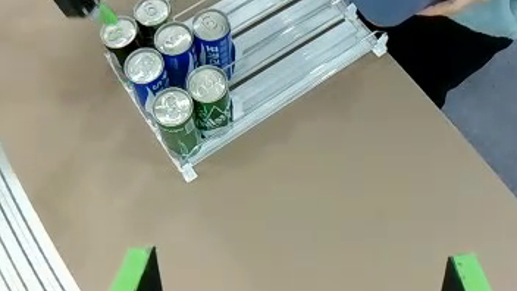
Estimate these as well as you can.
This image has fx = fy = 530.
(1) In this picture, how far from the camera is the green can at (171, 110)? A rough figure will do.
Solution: About 63cm
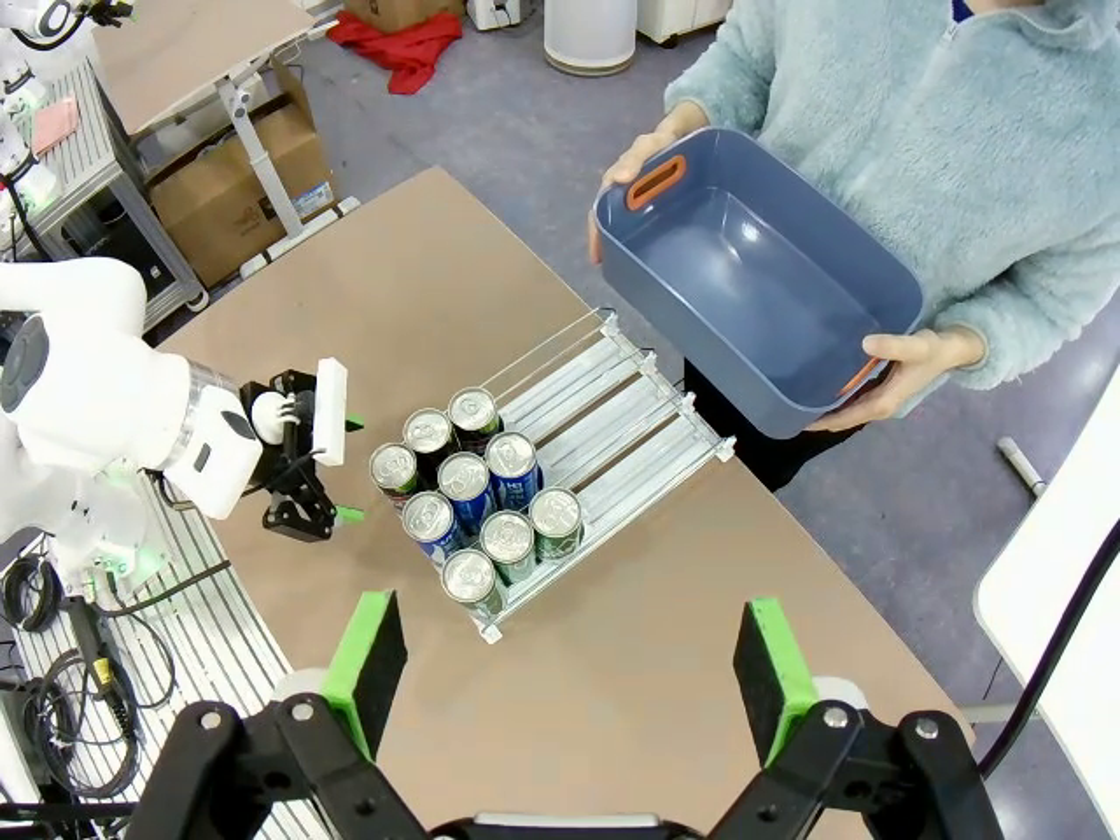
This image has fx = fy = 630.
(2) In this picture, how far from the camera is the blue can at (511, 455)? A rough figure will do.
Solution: About 63cm
